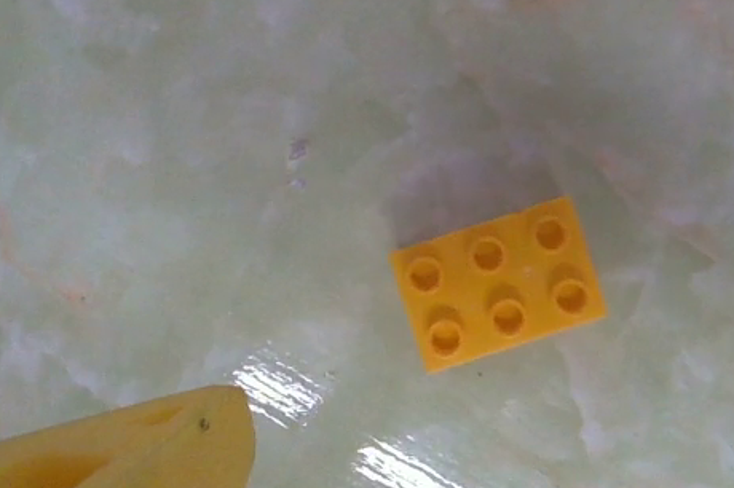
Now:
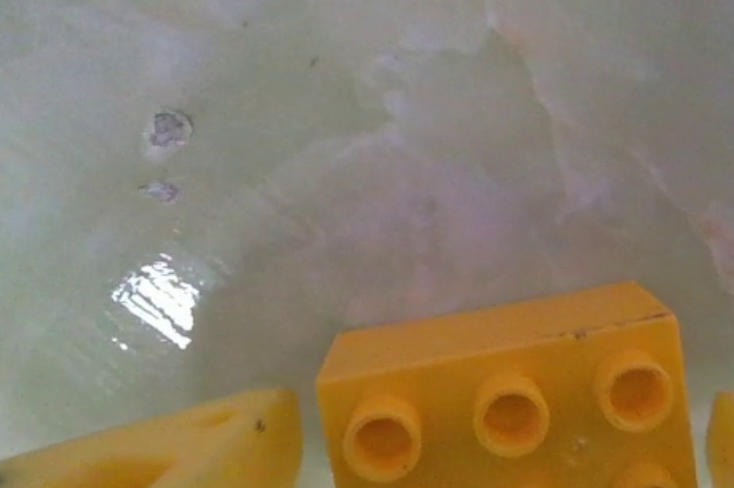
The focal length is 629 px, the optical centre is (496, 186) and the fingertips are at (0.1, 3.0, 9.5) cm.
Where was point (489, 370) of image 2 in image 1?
[474, 236]
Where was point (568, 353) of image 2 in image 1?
[513, 221]
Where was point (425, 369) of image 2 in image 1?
[442, 240]
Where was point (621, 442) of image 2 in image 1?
[549, 263]
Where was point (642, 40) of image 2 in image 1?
[541, 64]
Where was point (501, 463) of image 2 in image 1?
[487, 281]
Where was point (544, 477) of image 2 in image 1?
[512, 288]
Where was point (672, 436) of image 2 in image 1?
[575, 254]
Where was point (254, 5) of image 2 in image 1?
[334, 79]
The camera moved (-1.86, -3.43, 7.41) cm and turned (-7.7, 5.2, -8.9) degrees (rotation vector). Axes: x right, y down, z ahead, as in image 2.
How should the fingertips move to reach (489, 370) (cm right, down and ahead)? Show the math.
Match in image 1: (474, 236)
Lens distortion: small
Without the rotation = (474, 236) rotated by (7.7, -5.2, 8.9) degrees = (416, 143)
Shift in y = 143 - 370 = -227 px
Pixels from centre = 143 - 186 = -43 px
Depth = (focal length * move down - pixels from centre * move ahead) / shift = (629 * (-3.43) - (-43) * 7.41) / (-227) = (-2157.47 - (-318.63)) / (-227) = -1838.84 / (-227) = 8.1 cm
Right of the camera = (x - centre x) * depth / focal length = (489 - 496) * 8.1 / 629 = -0.1 cm
Down from the camera = (y - centre y) * depth / focal length = (370 - 186) * 8.1 / 629 = 2.4 cm
Offset = (right, down, depth) - fingertips = (-0.1, 2.4, 8.1) - (0.1, 3.0, 9.5) = (-0.2, -0.6, -1.4) cm
Would the fingertips close on that exact spot? maybe
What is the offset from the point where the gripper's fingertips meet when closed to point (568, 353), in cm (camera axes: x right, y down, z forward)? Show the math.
Match in image 1: (513, 221)
Lens distortion: small
Without the rotation = (513, 221) rotated by (7.7, -5.2, 8.9) degrees = (457, 134)
Shift in y = 134 - 353 = -219 px
Pixels from centre = 134 - 186 = -52 px
Depth = (focal length * move down - pixels from centre * move ahead) / shift = (629 * (-3.43) - (-52) * 7.41) / (-219) = (-2157.47 - (-385.32)) / (-219) = -1772.15 / (-219) = 8.1 cm
Right of the camera = (x - centre x) * depth / focal length = (568 - 496) * 8.1 / 629 = 0.9 cm
Down from the camera = (y - centre y) * depth / focal length = (353 - 186) * 8.1 / 629 = 2.2 cm
Offset = (right, down, depth) - fingertips = (0.9, 2.2, 8.1) - (0.1, 3.0, 9.5) = (0.8, -0.8, -1.4) cm
Would the fingertips close on that exact spot? maybe
